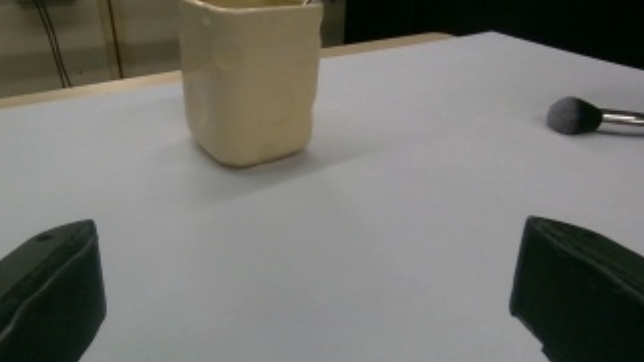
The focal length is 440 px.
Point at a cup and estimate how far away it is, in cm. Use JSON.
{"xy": [250, 73], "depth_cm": 27.5}
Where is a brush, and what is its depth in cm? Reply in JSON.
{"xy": [602, 119], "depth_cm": 37.5}
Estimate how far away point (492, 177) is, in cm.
31.9
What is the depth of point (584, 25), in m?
0.987
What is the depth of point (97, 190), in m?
0.295
